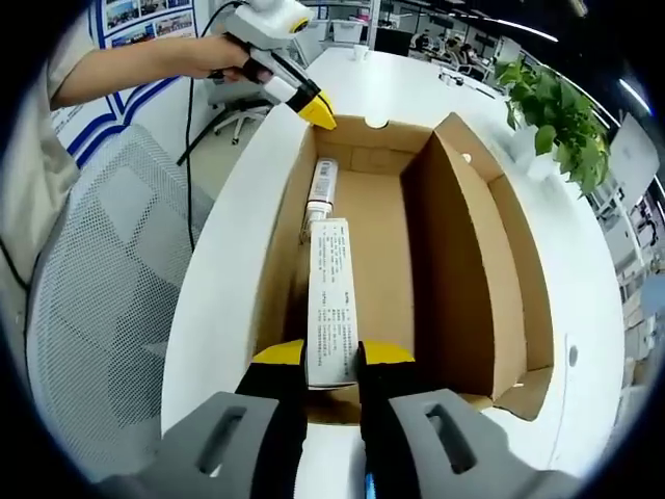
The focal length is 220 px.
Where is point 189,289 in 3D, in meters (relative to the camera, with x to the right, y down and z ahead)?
(-0.165, 0.050, 0.208)

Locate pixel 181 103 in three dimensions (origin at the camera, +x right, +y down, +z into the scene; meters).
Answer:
(-1.235, -1.155, 1.166)

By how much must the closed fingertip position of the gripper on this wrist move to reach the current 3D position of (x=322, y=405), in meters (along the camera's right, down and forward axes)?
(-0.020, 0.064, 0.004)

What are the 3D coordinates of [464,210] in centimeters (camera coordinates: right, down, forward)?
(11.7, -3.2, 16.9)

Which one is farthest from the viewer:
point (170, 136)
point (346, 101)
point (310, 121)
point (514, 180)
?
point (170, 136)

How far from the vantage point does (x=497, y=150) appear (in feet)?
1.321

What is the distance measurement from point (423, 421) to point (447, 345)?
14.0 centimetres

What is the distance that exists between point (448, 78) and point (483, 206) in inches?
35.04

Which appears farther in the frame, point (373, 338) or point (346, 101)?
point (346, 101)

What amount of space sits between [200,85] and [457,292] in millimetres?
2178

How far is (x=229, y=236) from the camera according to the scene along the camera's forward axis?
24.5 cm

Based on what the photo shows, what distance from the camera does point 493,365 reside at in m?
0.102

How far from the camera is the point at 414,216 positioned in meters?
0.263

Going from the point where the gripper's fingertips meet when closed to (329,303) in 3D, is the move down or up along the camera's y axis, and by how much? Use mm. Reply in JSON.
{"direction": "up", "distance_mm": 23}

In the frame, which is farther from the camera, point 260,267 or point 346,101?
point 346,101

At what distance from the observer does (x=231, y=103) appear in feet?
5.430

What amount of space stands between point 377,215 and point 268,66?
0.703 feet

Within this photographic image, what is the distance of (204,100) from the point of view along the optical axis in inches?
55.32

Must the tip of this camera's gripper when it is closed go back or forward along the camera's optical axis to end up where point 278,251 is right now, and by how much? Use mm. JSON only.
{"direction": "forward", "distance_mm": 30}

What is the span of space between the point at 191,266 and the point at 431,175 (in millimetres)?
306

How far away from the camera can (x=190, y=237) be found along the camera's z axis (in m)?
0.244

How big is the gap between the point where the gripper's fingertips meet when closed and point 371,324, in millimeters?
79

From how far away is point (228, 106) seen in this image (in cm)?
168.6

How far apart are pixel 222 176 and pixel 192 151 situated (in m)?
0.621

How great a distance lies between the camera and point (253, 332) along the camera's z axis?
0.193 m

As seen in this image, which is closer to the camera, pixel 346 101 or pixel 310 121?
pixel 310 121

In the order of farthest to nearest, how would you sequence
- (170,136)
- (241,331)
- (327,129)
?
1. (170,136)
2. (327,129)
3. (241,331)
